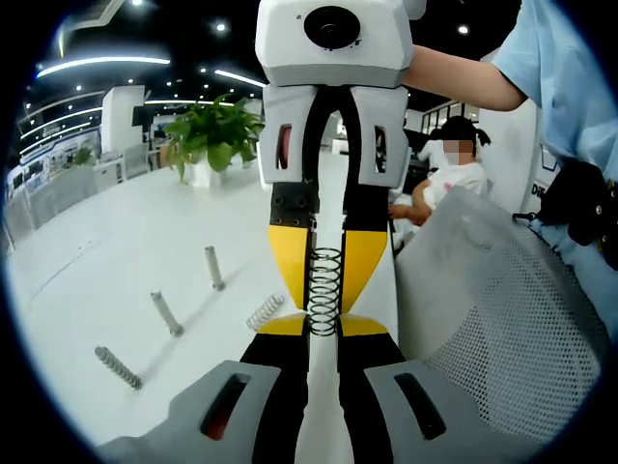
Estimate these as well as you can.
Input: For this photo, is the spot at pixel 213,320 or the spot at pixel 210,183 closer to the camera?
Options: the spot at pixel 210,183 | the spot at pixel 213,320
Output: the spot at pixel 213,320
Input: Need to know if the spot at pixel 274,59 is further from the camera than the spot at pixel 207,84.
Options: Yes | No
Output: No
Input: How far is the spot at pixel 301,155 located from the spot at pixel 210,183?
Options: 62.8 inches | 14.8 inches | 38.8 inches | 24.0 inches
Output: 24.0 inches
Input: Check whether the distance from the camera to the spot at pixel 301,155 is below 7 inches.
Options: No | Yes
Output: Yes
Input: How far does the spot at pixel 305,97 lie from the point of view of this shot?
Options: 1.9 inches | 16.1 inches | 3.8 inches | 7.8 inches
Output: 3.8 inches
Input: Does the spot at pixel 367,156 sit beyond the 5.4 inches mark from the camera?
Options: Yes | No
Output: No
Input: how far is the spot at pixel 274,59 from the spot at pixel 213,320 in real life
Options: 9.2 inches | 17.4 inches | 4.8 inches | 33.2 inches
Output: 9.2 inches
